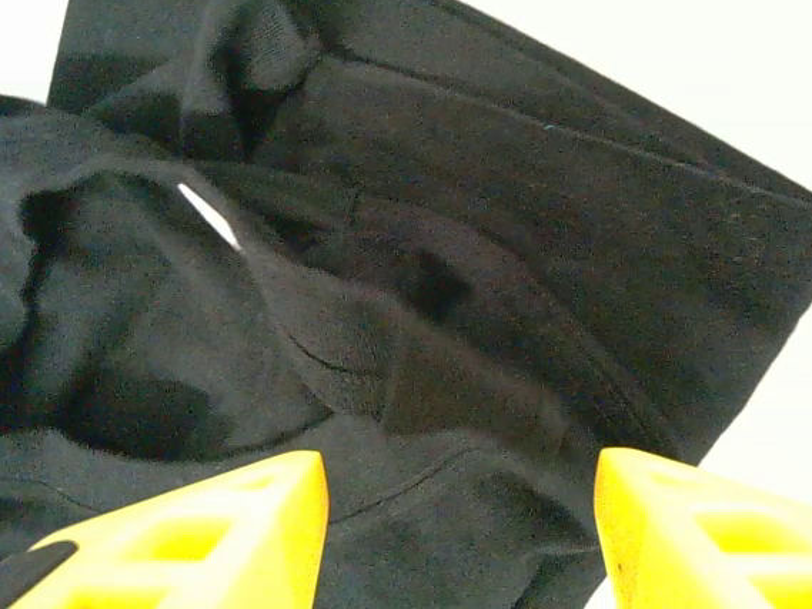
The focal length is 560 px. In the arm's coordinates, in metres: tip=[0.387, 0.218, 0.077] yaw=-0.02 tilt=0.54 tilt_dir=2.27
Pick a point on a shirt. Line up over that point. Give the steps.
Shirt: at (473, 210)
Where the gripper would land: (525, 406)
Offset right in the picture ≈ -0.017 m
Offset up in the picture ≈ 0.047 m
Picture right, in the arm's axes = (cos(yaw), sin(yaw)) = (cos(-0.02), sin(-0.02)) = (1.000, -0.020)
Picture up, in the arm's axes = (-sin(yaw), cos(yaw)) = (0.020, 1.000)
Move = offset right × picture right + offset up × picture up = -0.017 × (1.000, -0.020) + 0.047 × (0.020, 1.000) = (-0.016, 0.047) m
Goal = tip + move = (0.387, 0.218) + (-0.016, 0.047) = (0.371, 0.265) m
Length of the move = √((-0.016)² + 0.047²) = 0.050 m
Lined up to begin with (within 0.02 m)? 0.050 ≥ 0.02, so no
